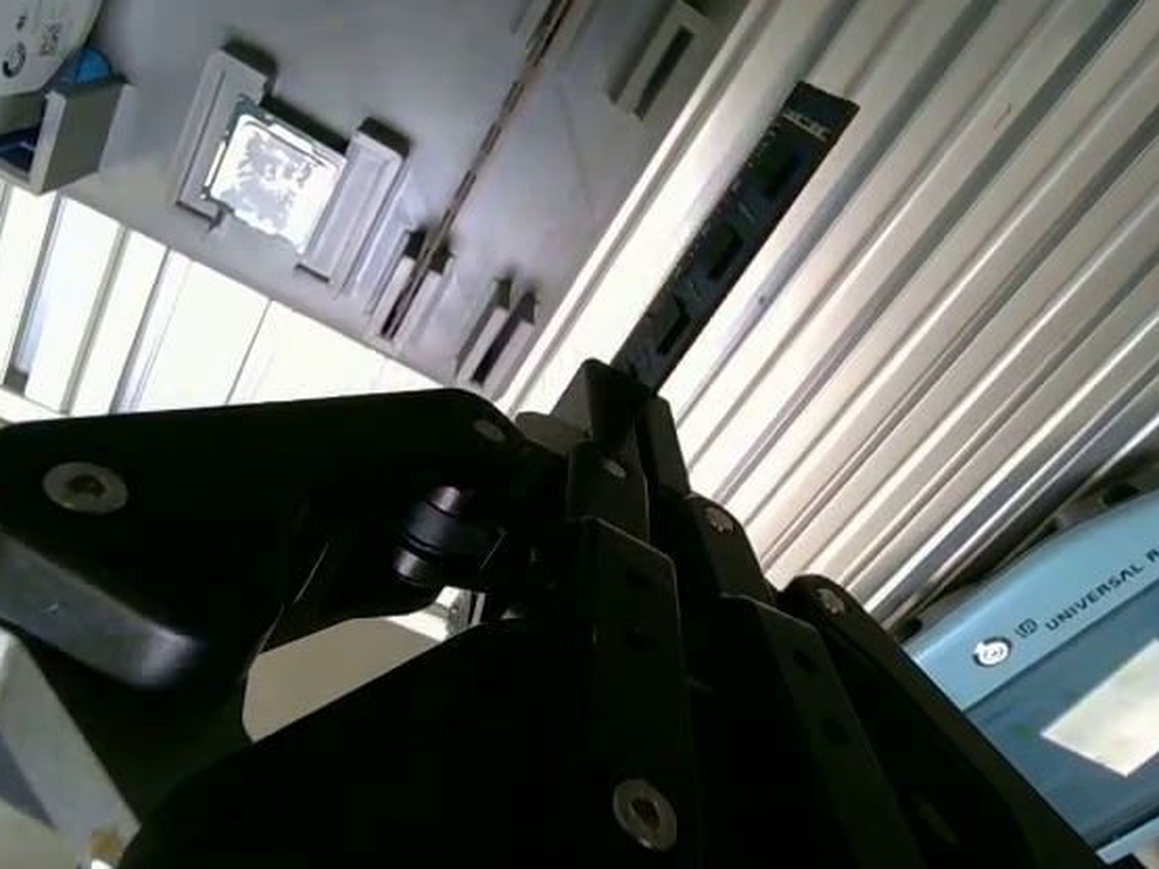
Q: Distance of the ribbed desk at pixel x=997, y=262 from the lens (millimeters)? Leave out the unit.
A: 311
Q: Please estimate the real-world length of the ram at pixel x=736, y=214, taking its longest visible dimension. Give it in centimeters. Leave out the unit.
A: 5.8
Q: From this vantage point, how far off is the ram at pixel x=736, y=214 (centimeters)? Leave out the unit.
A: 14.3
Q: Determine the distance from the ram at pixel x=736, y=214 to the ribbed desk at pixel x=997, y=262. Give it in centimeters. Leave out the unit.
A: 21.6
